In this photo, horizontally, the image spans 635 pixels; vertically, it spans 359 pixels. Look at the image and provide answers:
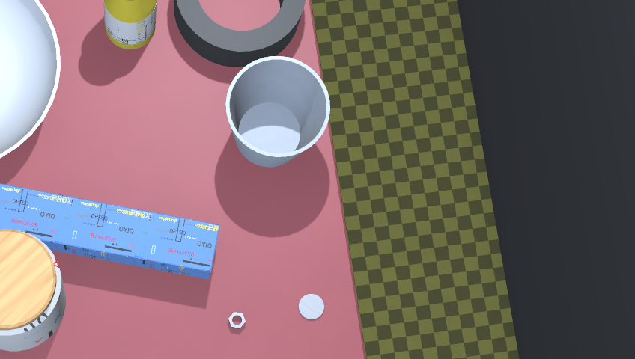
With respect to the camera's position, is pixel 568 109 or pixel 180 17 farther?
pixel 568 109

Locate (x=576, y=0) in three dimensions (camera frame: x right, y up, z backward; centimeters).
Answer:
(27.1, 18.8, -175.1)

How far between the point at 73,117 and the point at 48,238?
0.400 feet

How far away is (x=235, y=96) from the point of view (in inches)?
54.78

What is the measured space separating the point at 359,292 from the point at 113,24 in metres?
0.85

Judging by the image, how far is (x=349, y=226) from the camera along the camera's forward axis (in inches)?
86.24

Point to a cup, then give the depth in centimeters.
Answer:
(276, 109), 145.8 centimeters

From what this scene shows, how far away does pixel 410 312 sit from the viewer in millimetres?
2175

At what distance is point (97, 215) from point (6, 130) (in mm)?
113

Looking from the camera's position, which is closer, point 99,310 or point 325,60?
point 99,310

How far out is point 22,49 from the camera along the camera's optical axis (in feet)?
4.71

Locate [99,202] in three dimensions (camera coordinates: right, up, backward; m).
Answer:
(-0.181, -0.019, -1.387)

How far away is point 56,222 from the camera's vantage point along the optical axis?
1.38 meters

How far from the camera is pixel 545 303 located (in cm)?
201.6

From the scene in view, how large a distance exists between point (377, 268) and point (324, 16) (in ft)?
1.15

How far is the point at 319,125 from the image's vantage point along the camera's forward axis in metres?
1.39

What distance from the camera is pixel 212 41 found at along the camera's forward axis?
55.89 inches

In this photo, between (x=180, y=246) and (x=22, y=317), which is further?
(x=180, y=246)

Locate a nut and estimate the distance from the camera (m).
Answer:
[240,316], 1.412 m
